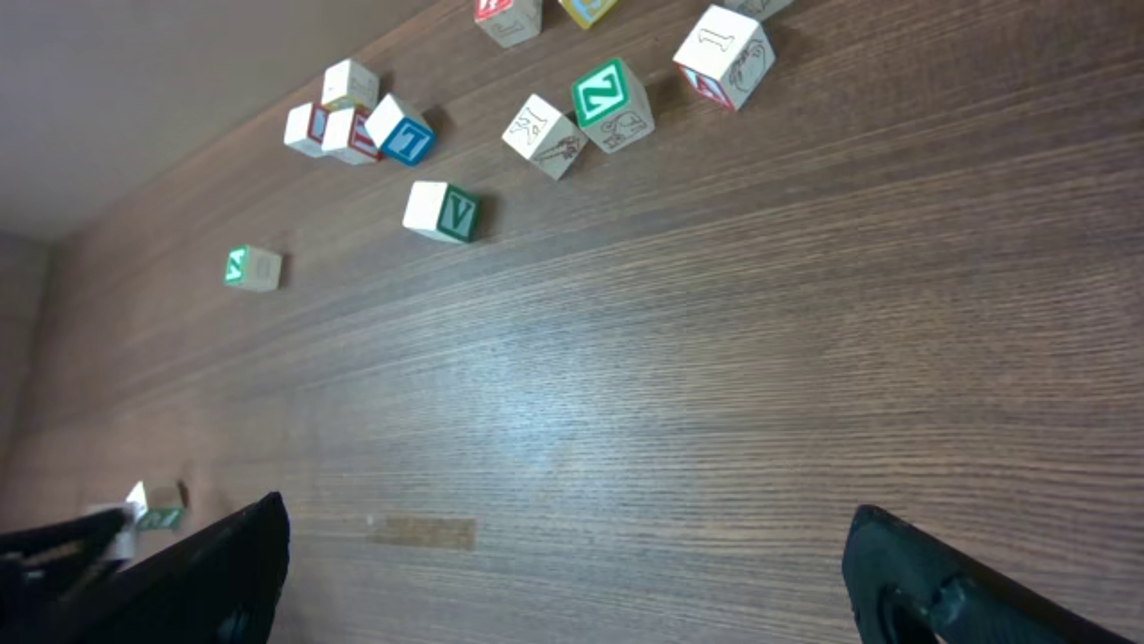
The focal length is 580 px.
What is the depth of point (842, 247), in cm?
24.4
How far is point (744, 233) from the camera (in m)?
0.268
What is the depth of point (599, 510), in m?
0.280
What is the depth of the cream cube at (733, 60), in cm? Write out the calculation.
Real span ~ 3.9 cm
Edges: (692, 30), (760, 79)
Apparent span = sqrt((760 - 692)**2 + (79 - 30)**2) = 84 px
Distance from the camera = focal length * real span / apparent span = 580 * 3.9 / 84 = 26.9 cm
